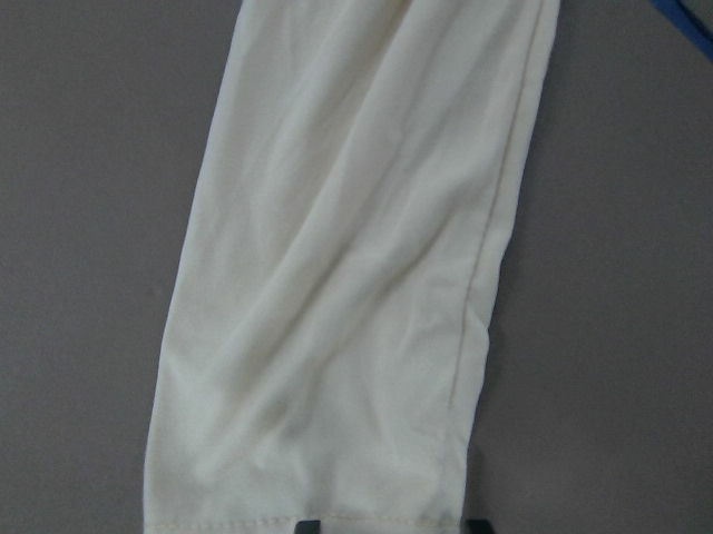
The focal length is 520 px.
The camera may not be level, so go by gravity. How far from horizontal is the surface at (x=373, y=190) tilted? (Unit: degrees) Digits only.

2

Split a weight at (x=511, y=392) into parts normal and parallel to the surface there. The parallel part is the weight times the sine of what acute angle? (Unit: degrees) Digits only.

0

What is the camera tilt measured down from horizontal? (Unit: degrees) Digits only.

84

